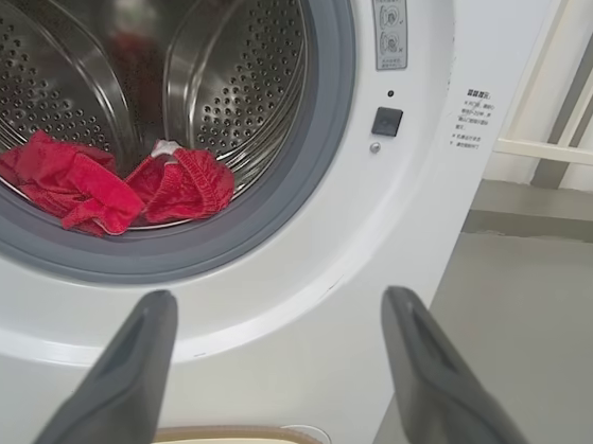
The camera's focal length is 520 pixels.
The surface at x=231, y=282 is how far from the camera (inches)? Just the number.
Answer: 18.0
I'd like the distance from the camera to the surface at x=63, y=191. Report lengths in inches. Just the number.
Answer: 18.2
How far from the camera would you say the surface at x=364, y=241 is (inches)? Just the number.
Answer: 18.1
Where along the depth axis is the surface at x=483, y=124, counting from the camera (inches)? Just the number.
Answer: 16.6
How far is the surface at x=483, y=124 from the surface at x=231, y=282 (inches)? Just the number.
Answer: 9.7
Let me know whether the surface at x=138, y=349 is farther from the camera than 4.5 in. Return a boolean.
Answer: False
